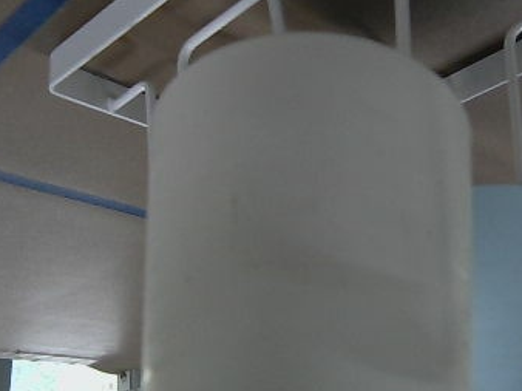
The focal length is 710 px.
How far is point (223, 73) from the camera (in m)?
0.14
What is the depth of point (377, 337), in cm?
11.6
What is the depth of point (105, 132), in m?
0.31
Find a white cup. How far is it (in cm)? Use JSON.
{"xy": [306, 308], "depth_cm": 11.5}
